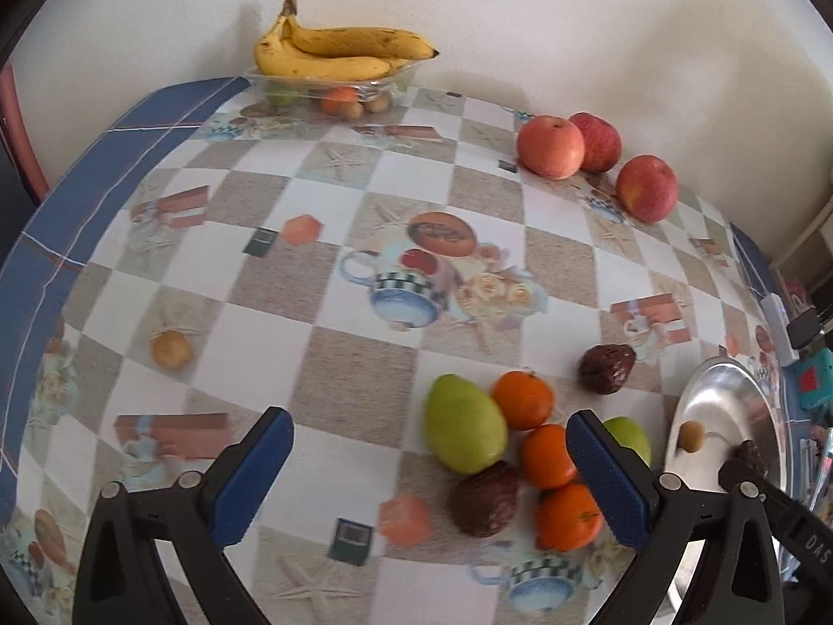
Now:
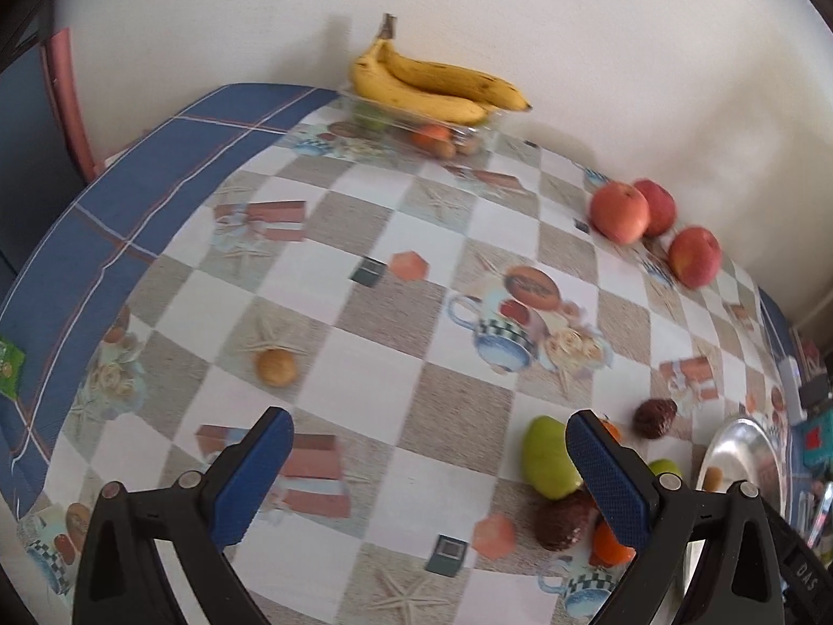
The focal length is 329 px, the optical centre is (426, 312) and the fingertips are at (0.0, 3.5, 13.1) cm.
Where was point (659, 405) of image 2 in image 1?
[608, 352]
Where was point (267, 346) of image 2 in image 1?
[165, 330]
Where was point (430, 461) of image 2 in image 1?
[322, 435]
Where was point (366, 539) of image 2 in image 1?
[263, 522]
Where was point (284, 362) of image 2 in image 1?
[173, 343]
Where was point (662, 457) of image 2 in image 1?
[624, 415]
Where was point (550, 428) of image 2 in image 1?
[455, 388]
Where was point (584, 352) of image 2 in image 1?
[509, 297]
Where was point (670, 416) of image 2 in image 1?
[625, 365]
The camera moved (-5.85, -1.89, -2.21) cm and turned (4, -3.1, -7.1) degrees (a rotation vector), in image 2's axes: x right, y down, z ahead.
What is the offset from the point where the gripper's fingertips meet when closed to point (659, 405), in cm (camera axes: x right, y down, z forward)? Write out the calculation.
In image 1: (608, 352)
Lens distortion: too large to triangulate
Estimated depth ≈ 20.1 cm
Right of the camera ≈ 18.0 cm
Down from the camera ≈ 7.1 cm
From the fingertips = (right, down, depth) − fingertips = (18.0, 7.1, 20.1) − (0.0, 3.5, 13.1) = (18.0, 3.6, 7.0) cm
Between the fingers? no
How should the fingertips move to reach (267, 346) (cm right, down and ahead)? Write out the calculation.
In image 1: (165, 330)
Lens distortion: too large to triangulate
Estimated depth ≈ 20.2 cm
Right of the camera ≈ -10.7 cm
Down from the camera ≈ 2.3 cm
From the fingertips = (right, down, depth) − fingertips = (-10.7, 2.3, 20.2) − (0.0, 3.5, 13.1) = (-10.7, -1.2, 7.1) cm
Between the fingers? no
